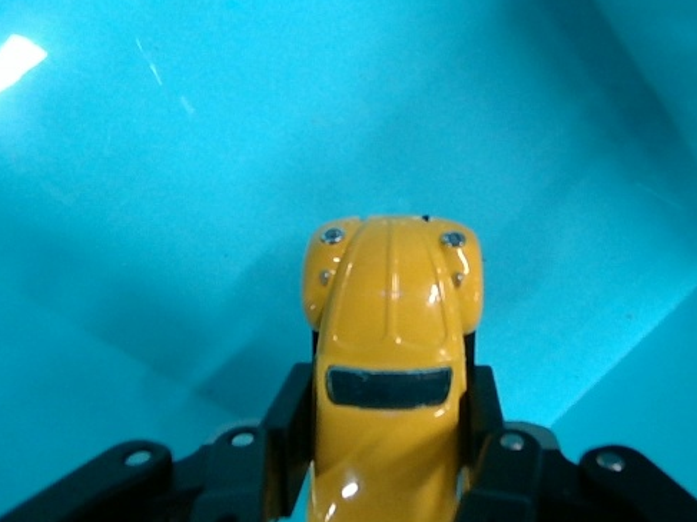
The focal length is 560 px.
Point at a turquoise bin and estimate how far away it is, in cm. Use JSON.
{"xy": [597, 57], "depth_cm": 22.2}
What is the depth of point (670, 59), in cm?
20.4
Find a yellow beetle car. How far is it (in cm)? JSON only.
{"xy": [391, 292], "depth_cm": 13.8}
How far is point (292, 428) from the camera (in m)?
0.129
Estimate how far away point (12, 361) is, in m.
0.192
